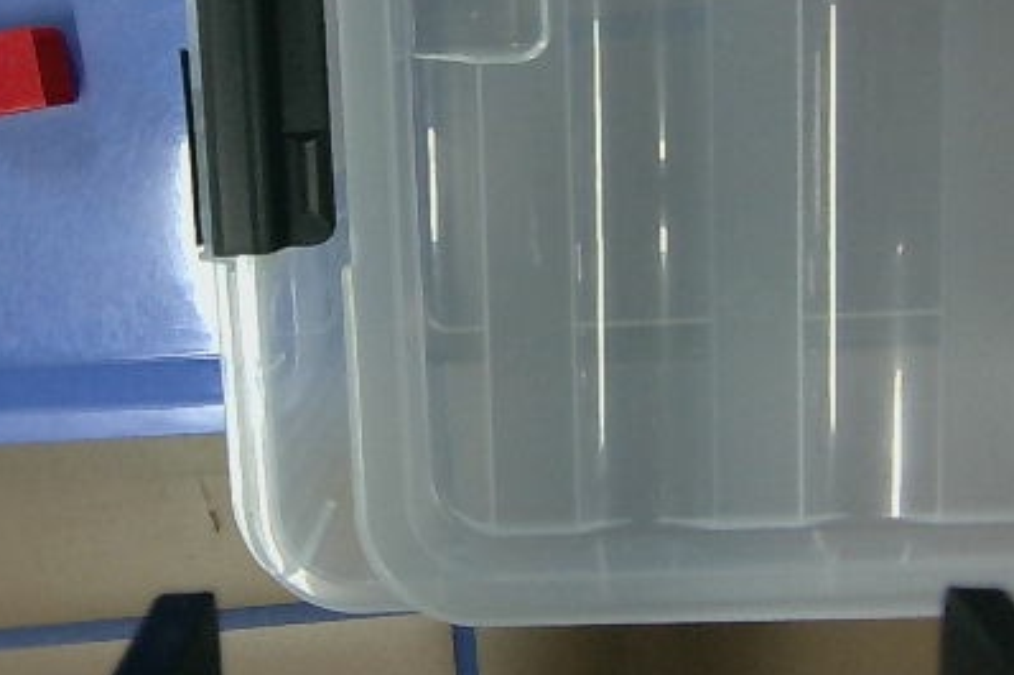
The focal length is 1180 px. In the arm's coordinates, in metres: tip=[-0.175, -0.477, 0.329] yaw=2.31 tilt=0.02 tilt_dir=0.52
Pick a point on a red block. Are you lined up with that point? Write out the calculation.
Red block: pixel (16, 70)
Where the gripper would land: (529, 221)
Gap right in the picture: about -0.196 m
Gap up in the picture: about 0.065 m
Picture right, in the arm's axes = (cos(yaw), sin(yaw)) = (cos(2.31), sin(2.31)) = (-0.674, 0.739)
Picture up, in the arm's axes = (-sin(yaw), cos(yaw)) = (-0.739, -0.674)
Move = gap right * picture right + gap up * picture up = -0.196 * (-0.674, 0.739) + 0.065 * (-0.739, -0.674) = (0.084, -0.189) m
New position = tip + move = (-0.175, -0.477) + (0.084, -0.189) = (-0.091, -0.666) m
Distance to move = sqrt(0.084^2 + (-0.189)^2) = 0.207 m
Lined up (within 0.02 m)? 0.207 >= 0.02, so no
